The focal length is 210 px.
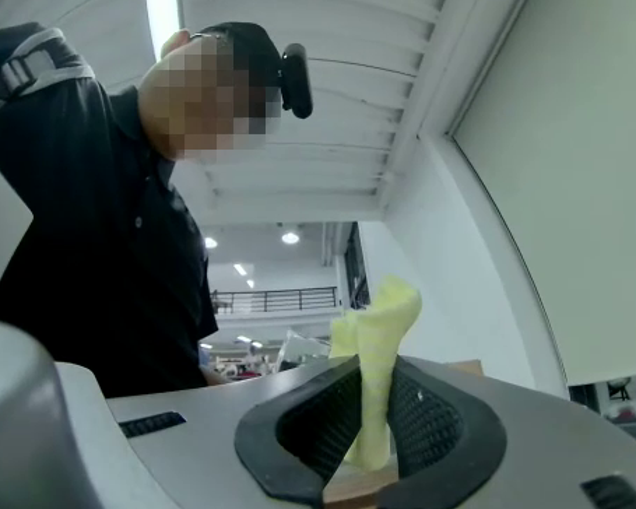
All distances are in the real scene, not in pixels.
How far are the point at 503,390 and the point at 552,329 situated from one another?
3.793 feet

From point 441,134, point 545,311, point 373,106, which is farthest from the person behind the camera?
point 373,106

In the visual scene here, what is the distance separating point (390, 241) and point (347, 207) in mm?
619

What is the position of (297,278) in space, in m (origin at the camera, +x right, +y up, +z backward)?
(-0.730, -0.837, -7.392)

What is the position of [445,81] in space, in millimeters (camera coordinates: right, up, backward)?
(764, 1170, -987)

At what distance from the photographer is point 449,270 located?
1.166 meters

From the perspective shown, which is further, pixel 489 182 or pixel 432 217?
pixel 432 217

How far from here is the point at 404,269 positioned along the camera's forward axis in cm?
189.0

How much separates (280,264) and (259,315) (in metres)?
1.857

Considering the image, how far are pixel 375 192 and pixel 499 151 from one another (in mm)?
1565

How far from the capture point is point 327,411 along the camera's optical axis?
7.1 centimetres

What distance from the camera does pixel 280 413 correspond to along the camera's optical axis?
0.056m

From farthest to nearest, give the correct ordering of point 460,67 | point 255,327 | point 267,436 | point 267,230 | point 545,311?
point 255,327, point 267,230, point 460,67, point 545,311, point 267,436

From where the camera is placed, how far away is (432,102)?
1185mm

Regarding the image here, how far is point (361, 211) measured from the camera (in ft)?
7.590

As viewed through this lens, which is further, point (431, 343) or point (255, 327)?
point (255, 327)

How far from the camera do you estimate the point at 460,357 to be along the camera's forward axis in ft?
3.395

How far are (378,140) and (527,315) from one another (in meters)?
1.811

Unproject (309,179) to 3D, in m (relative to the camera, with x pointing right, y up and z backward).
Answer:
(-0.108, 0.794, -2.225)

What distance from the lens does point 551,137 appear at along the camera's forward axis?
50.4 centimetres

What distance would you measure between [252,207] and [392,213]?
5.011 feet

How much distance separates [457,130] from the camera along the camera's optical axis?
1200mm

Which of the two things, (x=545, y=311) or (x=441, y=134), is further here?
(x=441, y=134)
